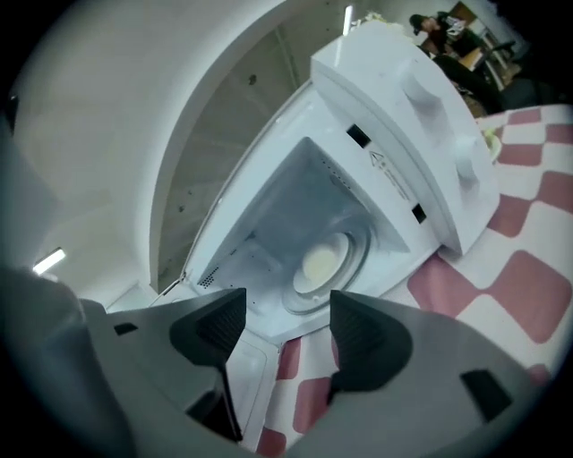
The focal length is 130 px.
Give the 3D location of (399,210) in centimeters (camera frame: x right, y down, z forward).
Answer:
(11.3, -1.6, 11.3)

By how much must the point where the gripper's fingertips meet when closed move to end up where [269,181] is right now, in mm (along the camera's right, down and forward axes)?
(-12, -98, 24)

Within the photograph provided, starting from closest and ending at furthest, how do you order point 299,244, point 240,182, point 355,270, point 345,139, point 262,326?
point 345,139 < point 240,182 < point 355,270 < point 262,326 < point 299,244

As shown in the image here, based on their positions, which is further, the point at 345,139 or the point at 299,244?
the point at 299,244

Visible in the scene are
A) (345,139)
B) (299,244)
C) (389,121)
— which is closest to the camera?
(389,121)

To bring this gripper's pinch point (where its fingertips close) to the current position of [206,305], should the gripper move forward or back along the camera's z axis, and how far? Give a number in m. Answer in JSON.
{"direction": "back", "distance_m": 0.049}

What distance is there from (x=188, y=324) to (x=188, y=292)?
0.207m

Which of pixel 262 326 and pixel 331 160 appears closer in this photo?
pixel 331 160

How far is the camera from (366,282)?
15.7 cm

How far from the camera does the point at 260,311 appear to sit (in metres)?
0.250

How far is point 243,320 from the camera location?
87mm

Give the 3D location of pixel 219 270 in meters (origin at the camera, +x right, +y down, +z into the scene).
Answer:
(-0.144, 0.094, 0.260)

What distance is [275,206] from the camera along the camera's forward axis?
398mm

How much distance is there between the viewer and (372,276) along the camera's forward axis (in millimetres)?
156

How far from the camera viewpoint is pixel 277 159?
0.119 meters

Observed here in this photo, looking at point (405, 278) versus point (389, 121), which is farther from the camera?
point (405, 278)

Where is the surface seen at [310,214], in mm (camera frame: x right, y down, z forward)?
(65, -35, 392)

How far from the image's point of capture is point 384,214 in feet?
0.388

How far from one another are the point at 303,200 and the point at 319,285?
9.36 inches

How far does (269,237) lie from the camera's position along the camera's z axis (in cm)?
43.7

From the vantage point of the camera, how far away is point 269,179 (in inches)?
5.05

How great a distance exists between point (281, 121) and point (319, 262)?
22.4cm

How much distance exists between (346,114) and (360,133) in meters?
0.021

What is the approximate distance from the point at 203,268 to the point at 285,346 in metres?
0.228

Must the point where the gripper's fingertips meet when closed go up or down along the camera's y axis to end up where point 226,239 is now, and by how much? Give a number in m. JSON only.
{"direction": "up", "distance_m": 0.036}

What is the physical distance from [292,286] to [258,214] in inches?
8.62

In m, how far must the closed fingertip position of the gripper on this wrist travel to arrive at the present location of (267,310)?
0.204
